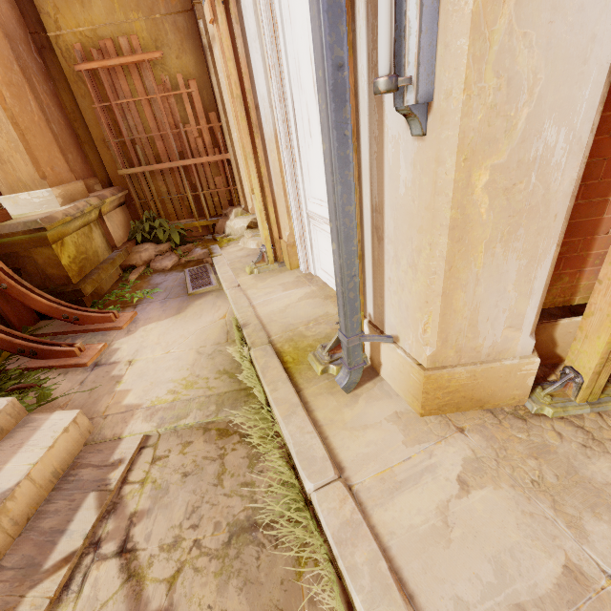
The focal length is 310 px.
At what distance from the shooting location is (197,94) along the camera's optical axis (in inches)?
215

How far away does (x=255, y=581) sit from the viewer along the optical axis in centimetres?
160

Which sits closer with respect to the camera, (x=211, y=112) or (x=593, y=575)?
(x=593, y=575)

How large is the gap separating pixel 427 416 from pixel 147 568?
1.91 metres

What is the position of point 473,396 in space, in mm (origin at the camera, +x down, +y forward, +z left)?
(606, 2031, -1114)

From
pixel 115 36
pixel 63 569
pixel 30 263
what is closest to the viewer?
pixel 63 569

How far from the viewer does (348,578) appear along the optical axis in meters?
1.41

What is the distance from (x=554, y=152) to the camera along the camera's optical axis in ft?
4.37

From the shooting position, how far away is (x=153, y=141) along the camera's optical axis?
5.86 metres

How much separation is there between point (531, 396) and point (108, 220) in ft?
21.9

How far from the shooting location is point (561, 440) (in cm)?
184

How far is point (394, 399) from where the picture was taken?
7.45 ft

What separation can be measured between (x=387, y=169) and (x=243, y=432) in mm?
2118

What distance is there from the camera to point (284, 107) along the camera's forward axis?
3.37 m

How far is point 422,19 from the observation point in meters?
1.14

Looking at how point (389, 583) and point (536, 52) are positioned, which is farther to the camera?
point (389, 583)

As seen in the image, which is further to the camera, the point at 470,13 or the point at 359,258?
the point at 359,258

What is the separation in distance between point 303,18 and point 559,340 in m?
3.34

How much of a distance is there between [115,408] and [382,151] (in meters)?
3.00

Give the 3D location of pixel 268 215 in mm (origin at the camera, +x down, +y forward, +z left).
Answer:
(-1299, 4398, 529)

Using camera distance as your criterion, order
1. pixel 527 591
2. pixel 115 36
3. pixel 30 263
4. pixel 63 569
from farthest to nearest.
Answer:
pixel 115 36
pixel 30 263
pixel 63 569
pixel 527 591

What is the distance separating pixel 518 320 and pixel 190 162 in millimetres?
6064

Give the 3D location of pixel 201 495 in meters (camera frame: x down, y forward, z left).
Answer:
(1.26, 2.03, 0.69)
